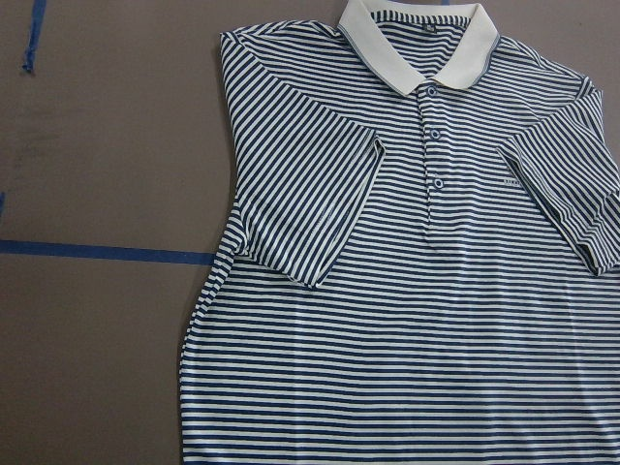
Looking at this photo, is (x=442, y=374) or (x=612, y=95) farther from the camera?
(x=612, y=95)

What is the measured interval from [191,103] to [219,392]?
248 mm

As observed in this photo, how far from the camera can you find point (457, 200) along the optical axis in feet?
1.421

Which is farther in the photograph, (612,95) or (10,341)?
(612,95)

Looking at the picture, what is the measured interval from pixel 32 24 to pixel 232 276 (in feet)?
0.915

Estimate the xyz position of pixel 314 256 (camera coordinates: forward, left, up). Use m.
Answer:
(0.383, -0.003, -0.018)

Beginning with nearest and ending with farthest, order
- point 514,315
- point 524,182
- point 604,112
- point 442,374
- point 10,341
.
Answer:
point 10,341 < point 442,374 < point 514,315 < point 524,182 < point 604,112

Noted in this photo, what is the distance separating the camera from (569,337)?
42.3 centimetres

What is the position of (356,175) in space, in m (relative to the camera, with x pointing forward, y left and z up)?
(0.416, -0.043, 0.055)

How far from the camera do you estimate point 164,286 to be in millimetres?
355

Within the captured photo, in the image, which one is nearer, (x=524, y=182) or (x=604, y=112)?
(x=524, y=182)

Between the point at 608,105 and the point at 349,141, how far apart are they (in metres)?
0.332

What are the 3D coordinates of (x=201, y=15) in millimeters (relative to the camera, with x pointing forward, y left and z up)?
(429, 103, 209)

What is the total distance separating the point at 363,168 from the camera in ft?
1.374

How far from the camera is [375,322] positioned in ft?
1.260

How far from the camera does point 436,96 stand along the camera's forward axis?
0.461 m

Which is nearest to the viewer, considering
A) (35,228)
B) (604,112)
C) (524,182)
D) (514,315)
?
(35,228)

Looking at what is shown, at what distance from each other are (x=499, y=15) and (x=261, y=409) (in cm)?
49.7

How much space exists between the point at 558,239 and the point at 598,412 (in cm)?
16.3

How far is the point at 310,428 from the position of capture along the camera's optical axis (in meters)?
0.350

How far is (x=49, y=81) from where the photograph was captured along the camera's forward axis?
0.377m

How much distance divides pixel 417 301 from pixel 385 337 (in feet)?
0.145

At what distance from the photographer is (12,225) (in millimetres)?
342
